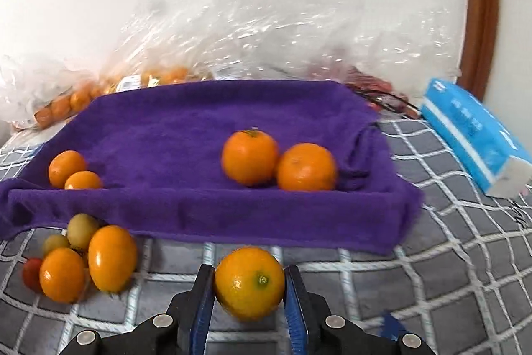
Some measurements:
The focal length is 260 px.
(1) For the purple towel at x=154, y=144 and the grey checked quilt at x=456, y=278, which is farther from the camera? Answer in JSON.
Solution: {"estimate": "purple towel"}
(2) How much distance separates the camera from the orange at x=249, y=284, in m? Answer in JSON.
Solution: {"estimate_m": 0.099}
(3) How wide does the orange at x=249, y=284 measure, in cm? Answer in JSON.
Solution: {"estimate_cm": 3.0}
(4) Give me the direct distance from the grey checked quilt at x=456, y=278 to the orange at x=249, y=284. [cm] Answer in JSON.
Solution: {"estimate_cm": 13.2}
